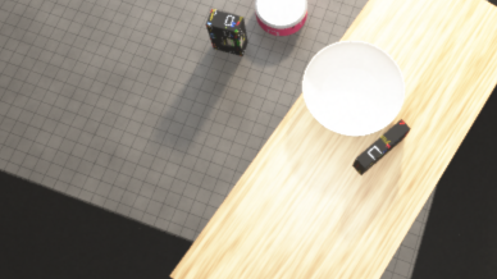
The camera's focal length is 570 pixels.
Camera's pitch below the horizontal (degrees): 73 deg
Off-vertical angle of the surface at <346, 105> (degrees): 90 deg
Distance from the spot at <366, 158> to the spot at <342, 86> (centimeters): 14 centimeters
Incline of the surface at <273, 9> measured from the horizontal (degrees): 0 deg
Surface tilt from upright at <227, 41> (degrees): 0 deg
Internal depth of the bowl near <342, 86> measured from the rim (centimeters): 4 centimeters
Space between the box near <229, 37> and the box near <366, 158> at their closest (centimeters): 25 centimeters
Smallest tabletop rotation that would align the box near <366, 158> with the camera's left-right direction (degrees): 39 deg
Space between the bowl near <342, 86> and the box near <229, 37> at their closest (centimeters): 11 centimeters
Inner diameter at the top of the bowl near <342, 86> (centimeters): 15 centimeters
